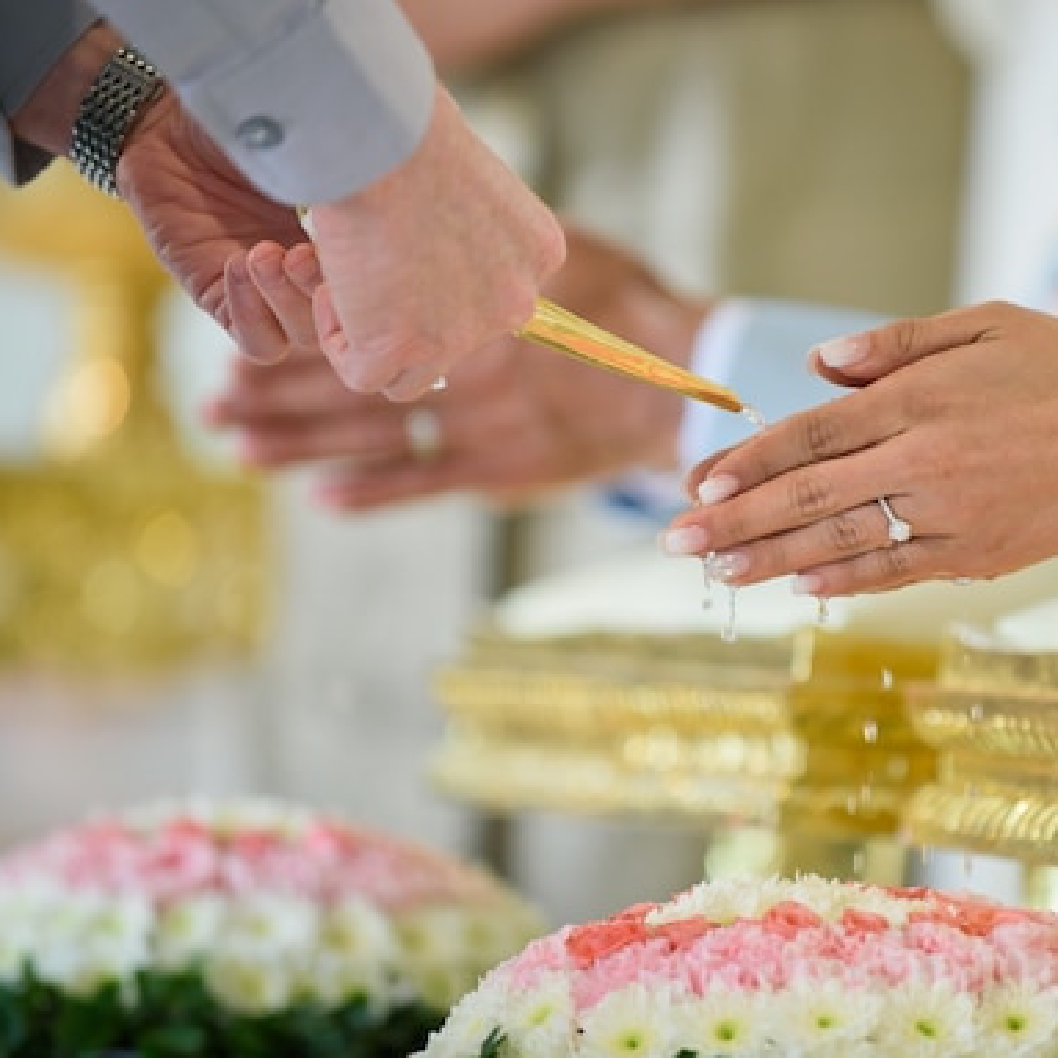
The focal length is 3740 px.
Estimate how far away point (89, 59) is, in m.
1.309
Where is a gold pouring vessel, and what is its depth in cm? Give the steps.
Location: (620, 354)
Edges: (529, 319), (744, 407)
Size in pixels = sqrt((744 - 529)^2 + (407 - 319)^2) = 232 px
Actual size ≈ 7.9 cm
Depth = focal length * actual size / size in pixels = 3740 * 7.9 / 232 = 127.4 cm
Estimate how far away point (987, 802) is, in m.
1.363
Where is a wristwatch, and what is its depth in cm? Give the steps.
Location: (111, 114)
Edges: (87, 178), (136, 53)
Size in pixels = sqrt((136 - 87)^2 + (178 - 53)^2) = 134 px
Actual size ≈ 4.7 cm
Depth = focal length * actual size / size in pixels = 3740 * 4.7 / 134 = 131.2 cm
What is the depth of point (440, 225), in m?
1.167
